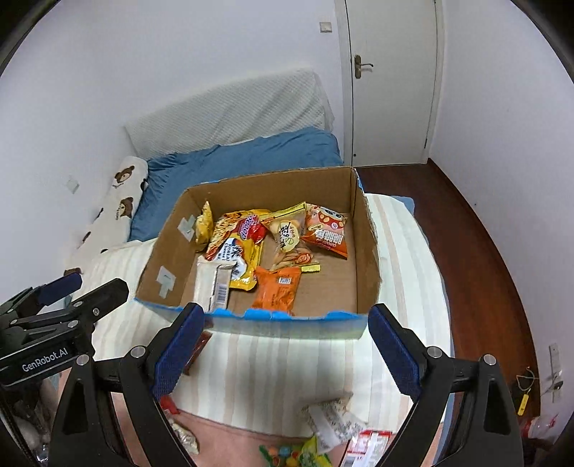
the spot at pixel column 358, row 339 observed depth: 282 mm
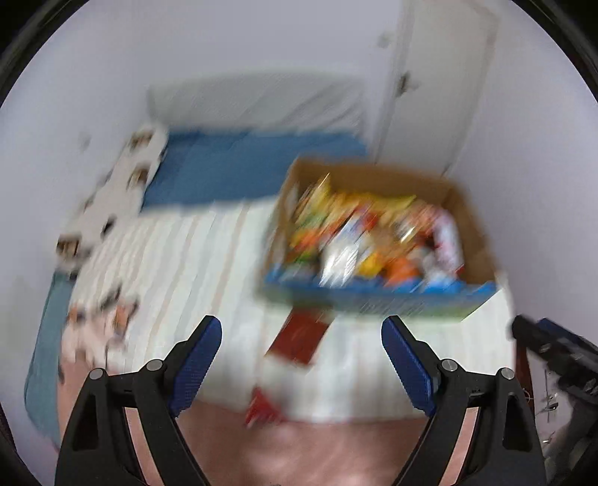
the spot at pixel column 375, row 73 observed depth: 1153 mm
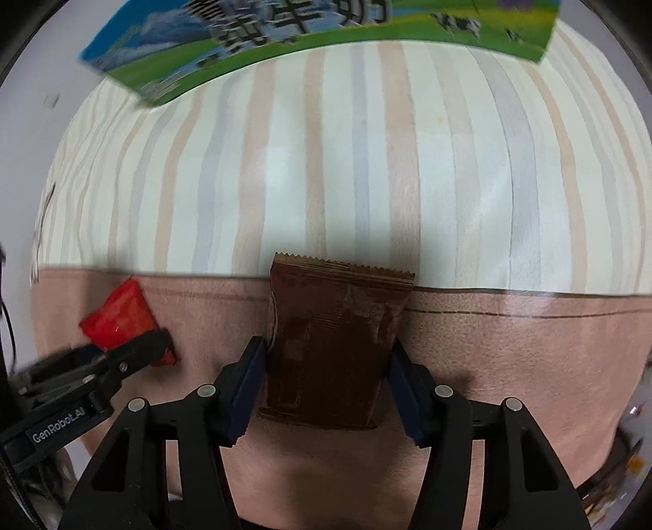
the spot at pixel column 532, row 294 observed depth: 91 mm
